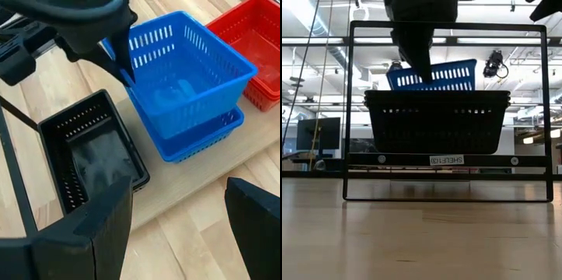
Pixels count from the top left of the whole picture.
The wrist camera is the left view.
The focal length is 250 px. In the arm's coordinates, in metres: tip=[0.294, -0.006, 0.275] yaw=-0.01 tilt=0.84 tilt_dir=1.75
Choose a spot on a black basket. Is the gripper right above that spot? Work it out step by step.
Black basket: pixel (92, 159)
Spot straight below the gripper: (207, 243)
Offset right in the picture: about -0.165 m
Offset up in the picture: about 0.120 m
Picture right, in the arm's axes = (cos(yaw), sin(yaw)) = (cos(-0.01), sin(-0.01)) = (1.000, -0.010)
Picture up, in the arm's axes = (-sin(yaw), cos(yaw)) = (0.010, 1.000)
Move = offset right * picture right + offset up * picture up = -0.165 * (1.000, -0.010) + 0.120 * (0.010, 1.000) = (-0.164, 0.122) m
New position = tip + move = (0.294, -0.006) + (-0.164, 0.122) = (0.130, 0.116) m
Length of the move = sqrt((-0.164)^2 + 0.122^2) = 0.204 m
Lined up (within 0.02 m)? 0.204 >= 0.02, so no
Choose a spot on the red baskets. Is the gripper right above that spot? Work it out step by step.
Red baskets: pixel (277, 50)
Spot straight below the gripper: (207, 243)
Offset right in the picture: about 0.139 m
Offset up in the picture: about 0.284 m
Picture right, in the arm's axes = (cos(yaw), sin(yaw)) = (cos(-0.01), sin(-0.01)) = (1.000, -0.010)
Picture up, in the arm's axes = (-sin(yaw), cos(yaw)) = (0.010, 1.000)
Move = offset right * picture right + offset up * picture up = 0.139 * (1.000, -0.010) + 0.284 * (0.010, 1.000) = (0.142, 0.283) m
New position = tip + move = (0.294, -0.006) + (0.142, 0.283) = (0.436, 0.277) m
Length of the move = sqrt(0.142^2 + 0.283^2) = 0.317 m
Lined up (within 0.02 m)? 0.317 >= 0.02, so no
